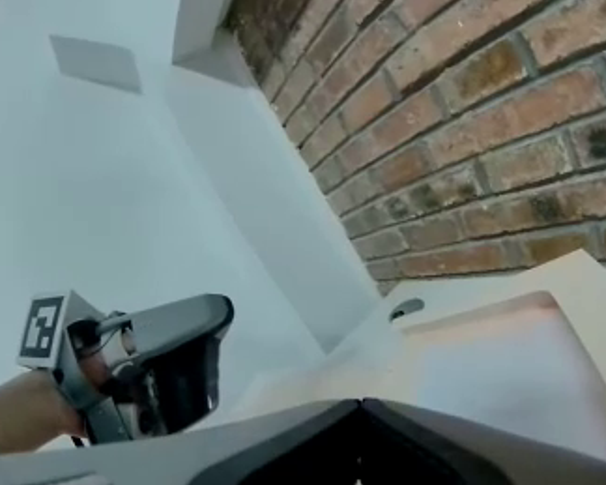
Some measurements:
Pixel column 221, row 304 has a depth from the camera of 9.0 in.
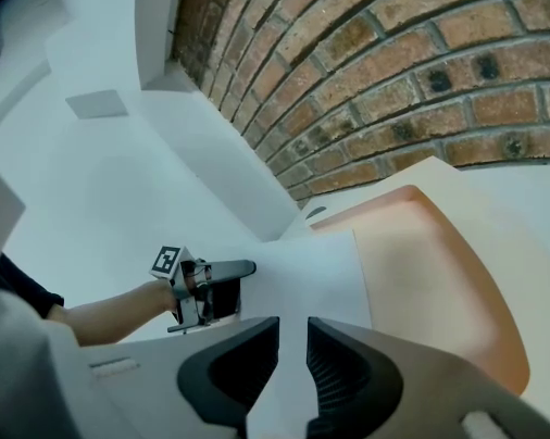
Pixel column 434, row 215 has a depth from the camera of 6.3 in.
